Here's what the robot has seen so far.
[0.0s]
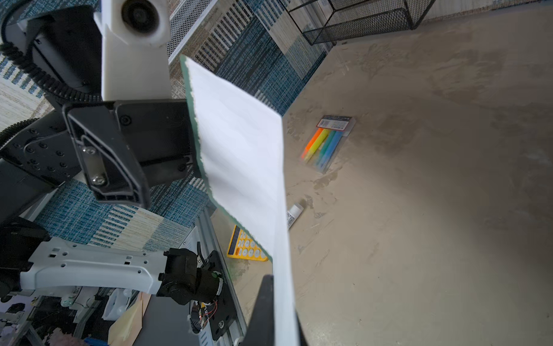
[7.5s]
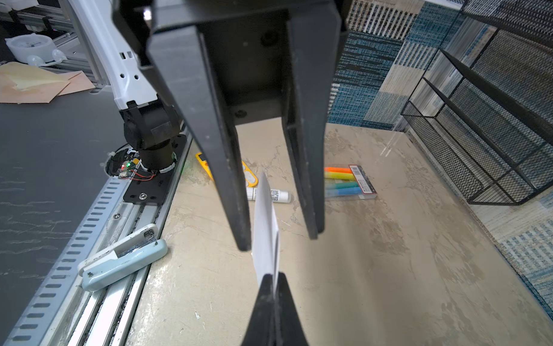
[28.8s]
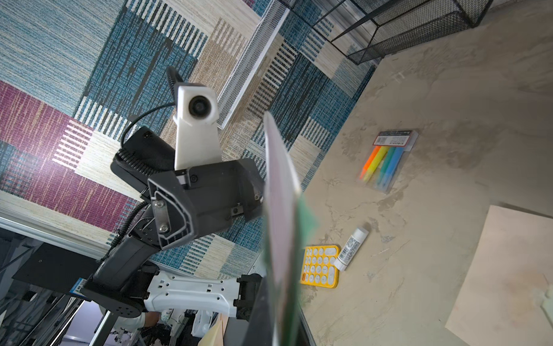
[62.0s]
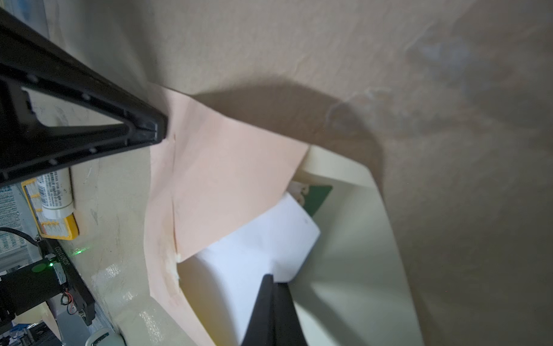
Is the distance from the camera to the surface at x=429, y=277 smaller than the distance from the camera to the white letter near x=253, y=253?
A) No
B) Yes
B
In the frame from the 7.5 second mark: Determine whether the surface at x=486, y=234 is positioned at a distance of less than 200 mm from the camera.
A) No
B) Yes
A
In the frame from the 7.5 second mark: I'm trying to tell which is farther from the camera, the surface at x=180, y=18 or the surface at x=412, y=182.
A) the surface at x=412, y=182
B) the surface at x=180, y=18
A
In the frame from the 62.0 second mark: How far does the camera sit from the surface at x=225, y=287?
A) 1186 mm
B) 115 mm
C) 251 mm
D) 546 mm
B
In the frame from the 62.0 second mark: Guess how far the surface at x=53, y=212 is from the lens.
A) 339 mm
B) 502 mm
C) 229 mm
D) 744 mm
C
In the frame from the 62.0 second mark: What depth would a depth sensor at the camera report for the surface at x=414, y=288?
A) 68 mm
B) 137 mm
A
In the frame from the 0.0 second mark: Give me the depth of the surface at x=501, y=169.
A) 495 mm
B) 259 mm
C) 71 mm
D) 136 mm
B
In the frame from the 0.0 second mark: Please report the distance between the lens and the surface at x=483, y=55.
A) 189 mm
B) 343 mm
B
